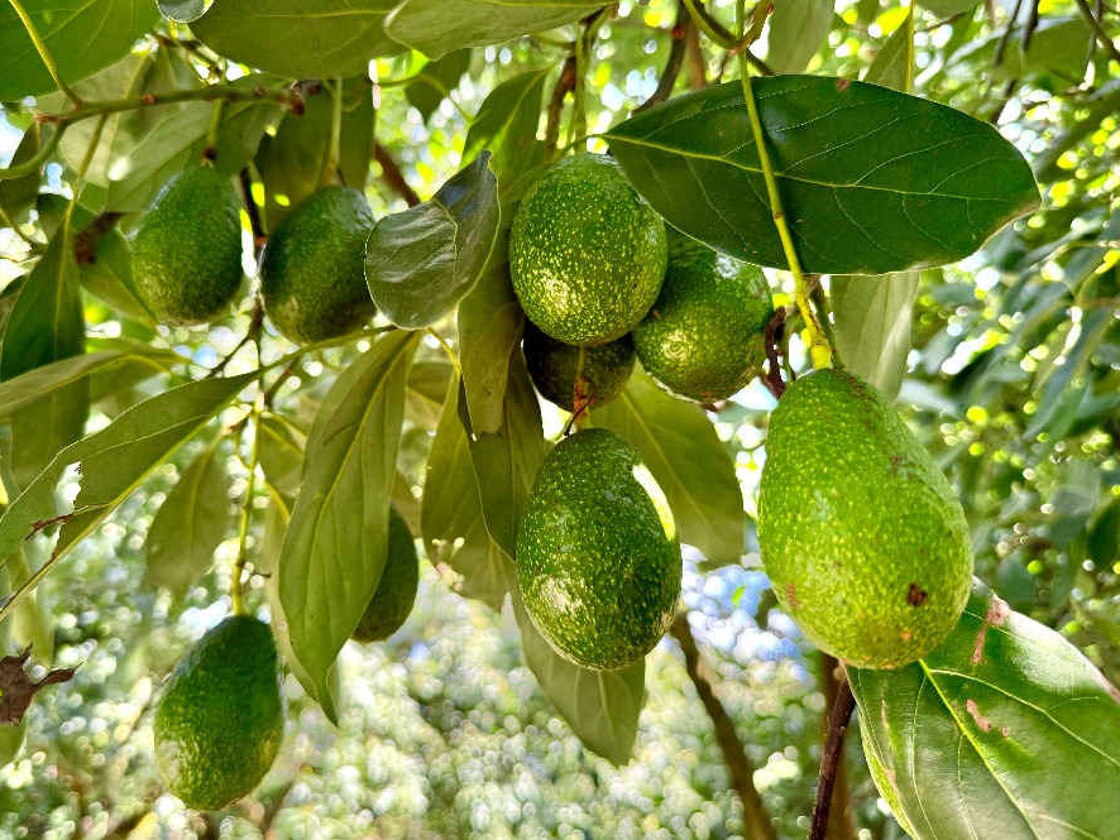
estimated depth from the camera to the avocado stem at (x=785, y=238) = 18 inches
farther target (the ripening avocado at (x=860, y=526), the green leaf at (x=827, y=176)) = The green leaf
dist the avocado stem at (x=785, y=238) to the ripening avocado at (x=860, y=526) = 4 inches
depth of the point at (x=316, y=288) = 24 inches
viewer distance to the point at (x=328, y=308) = 25 inches
